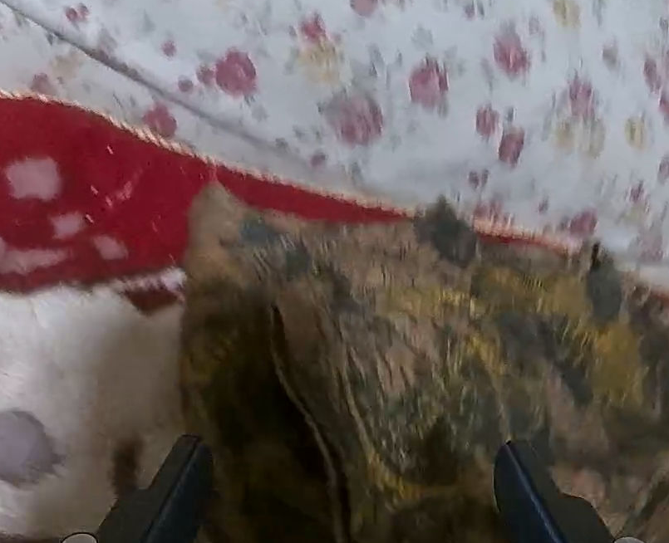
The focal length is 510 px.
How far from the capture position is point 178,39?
0.821ft

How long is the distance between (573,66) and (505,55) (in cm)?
5.3

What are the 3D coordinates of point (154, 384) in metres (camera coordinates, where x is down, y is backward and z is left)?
(0.037, -0.163, 0.061)

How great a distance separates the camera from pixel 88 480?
0.429 ft

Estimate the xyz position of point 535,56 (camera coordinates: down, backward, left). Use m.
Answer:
(-0.138, -0.287, -0.124)

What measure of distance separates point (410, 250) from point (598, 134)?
0.17 metres

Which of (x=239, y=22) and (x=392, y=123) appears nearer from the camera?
(x=239, y=22)

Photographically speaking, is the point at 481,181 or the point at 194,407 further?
the point at 481,181

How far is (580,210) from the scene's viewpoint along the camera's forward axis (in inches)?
13.25

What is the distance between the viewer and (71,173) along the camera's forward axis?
0.724 feet

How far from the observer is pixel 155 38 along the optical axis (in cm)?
24.8

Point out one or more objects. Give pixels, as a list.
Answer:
- rumpled brown-and-gold patterned garment (442,380)

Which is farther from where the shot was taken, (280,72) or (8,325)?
(280,72)

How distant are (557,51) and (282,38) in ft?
0.56

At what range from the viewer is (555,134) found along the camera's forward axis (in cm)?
30.8

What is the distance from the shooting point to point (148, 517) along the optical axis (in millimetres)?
80

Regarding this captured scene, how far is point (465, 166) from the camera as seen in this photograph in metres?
0.31

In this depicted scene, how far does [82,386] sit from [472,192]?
256 millimetres
